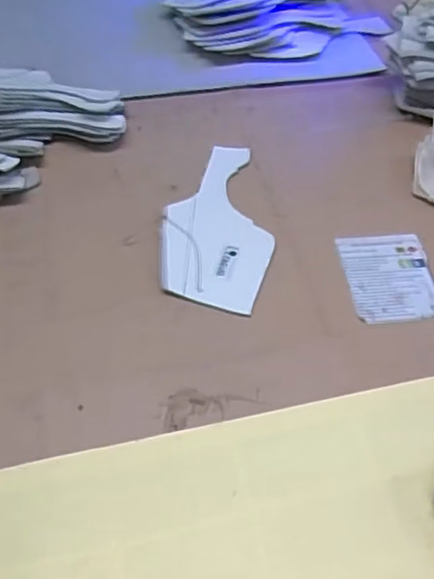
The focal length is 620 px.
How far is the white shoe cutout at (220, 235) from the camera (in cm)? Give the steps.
Edges: (220, 146), (220, 309)
Physical size ≈ 13.7 cm
Size in the image = 309 − 146 = 163 px
Depth = focal length × physical size ÷ size in the image = 620 × 13.7 ÷ 163 = 52.1 cm
